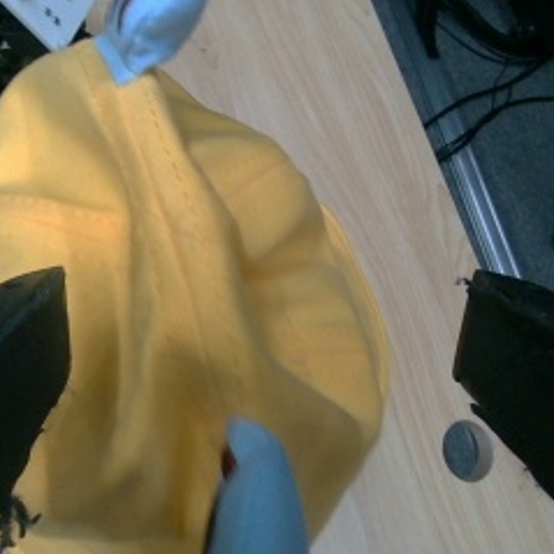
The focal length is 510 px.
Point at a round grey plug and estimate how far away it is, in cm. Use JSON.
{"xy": [467, 450], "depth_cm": 42.7}
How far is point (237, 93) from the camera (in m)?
0.466
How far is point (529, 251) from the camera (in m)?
1.265
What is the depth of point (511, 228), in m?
1.272
